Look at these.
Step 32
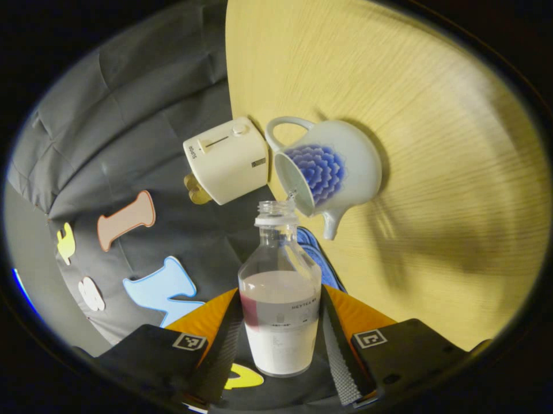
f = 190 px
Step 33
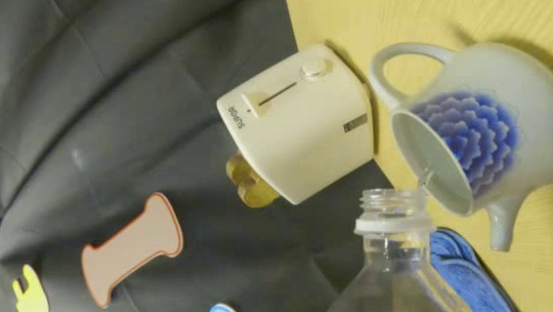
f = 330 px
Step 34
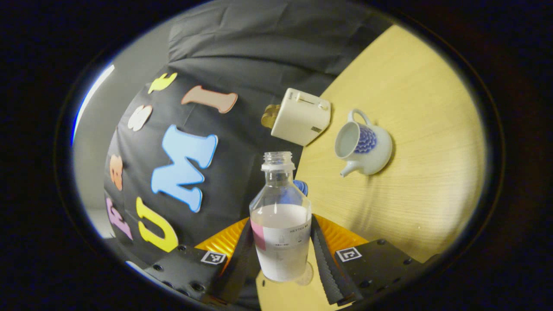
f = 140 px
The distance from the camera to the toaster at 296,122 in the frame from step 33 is 34 cm.
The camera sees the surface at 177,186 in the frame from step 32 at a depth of 55 cm.
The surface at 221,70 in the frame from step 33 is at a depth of 67 cm.
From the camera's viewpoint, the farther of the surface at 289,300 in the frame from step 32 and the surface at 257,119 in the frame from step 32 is the surface at 257,119 in the frame from step 32.
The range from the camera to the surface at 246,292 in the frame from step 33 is 53 cm.
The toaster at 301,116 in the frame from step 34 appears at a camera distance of 36 cm.
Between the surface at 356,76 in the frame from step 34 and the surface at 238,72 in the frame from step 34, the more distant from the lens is the surface at 238,72 in the frame from step 34.
